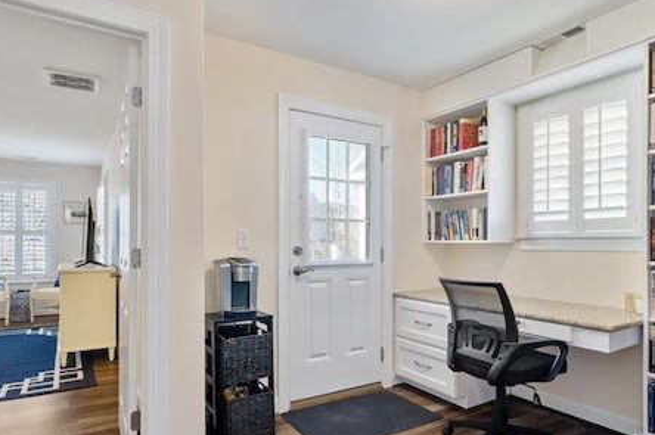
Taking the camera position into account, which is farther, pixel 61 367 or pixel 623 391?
pixel 61 367

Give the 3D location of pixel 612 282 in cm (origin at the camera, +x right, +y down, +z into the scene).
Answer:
(169, 39, 257)

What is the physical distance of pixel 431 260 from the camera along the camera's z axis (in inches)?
142

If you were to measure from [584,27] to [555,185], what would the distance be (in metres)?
0.94

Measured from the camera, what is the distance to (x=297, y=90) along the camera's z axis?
299 cm

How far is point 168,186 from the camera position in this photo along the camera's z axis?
6.16 feet

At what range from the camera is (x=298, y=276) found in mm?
2934

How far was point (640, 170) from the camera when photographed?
92.0 inches

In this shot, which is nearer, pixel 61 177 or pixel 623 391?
pixel 623 391

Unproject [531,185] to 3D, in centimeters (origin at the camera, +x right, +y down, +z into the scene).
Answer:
(142, -22, 304)

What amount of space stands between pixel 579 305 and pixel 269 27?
2.51m

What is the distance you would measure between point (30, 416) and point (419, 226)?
3034 mm

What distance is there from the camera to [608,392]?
2.57 m

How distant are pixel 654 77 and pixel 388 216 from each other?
5.79ft

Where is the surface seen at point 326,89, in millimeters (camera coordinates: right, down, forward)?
(-5, -903, 3123)

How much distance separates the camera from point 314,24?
254 cm

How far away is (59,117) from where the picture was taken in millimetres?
4282

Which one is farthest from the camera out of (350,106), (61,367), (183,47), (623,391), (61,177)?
(61,177)

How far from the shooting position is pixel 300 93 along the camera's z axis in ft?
9.84

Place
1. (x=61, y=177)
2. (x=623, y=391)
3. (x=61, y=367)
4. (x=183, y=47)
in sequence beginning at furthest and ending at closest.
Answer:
1. (x=61, y=177)
2. (x=61, y=367)
3. (x=623, y=391)
4. (x=183, y=47)

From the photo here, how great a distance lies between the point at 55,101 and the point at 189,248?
280 centimetres

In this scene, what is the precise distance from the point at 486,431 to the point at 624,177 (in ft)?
5.37

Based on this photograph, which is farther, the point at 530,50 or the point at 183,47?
the point at 530,50
